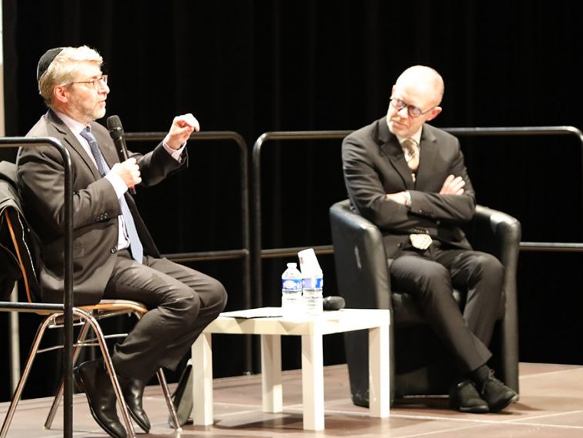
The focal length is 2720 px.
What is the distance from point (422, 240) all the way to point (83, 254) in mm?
1628

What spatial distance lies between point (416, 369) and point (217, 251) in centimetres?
254

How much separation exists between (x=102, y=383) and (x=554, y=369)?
126 inches

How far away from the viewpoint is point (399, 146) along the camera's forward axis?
883 cm

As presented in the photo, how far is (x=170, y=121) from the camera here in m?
11.7

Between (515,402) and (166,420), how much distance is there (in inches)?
46.2

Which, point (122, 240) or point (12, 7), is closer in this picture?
point (122, 240)

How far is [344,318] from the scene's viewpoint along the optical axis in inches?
313

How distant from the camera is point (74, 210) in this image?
22.0 ft

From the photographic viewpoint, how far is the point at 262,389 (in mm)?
8783

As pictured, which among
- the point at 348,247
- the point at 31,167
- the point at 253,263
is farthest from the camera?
the point at 253,263

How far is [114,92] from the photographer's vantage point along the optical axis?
1150 centimetres

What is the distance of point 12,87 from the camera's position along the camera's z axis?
35.5ft

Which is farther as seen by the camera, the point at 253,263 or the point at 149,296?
the point at 253,263

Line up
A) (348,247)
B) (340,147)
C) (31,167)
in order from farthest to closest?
(340,147) → (348,247) → (31,167)

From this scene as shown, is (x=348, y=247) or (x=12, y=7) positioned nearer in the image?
(x=348, y=247)

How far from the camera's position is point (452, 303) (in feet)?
27.3

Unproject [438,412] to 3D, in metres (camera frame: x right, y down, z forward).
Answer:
(0.45, 0.59, 8.31)

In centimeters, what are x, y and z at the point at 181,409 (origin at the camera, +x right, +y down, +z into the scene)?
(-33, 56, 803)

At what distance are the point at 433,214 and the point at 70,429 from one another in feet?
8.99

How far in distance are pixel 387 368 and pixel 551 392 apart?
1.06 m

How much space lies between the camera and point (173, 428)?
7.87 m

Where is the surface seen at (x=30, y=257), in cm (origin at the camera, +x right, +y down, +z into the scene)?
(-69, 10, 722)
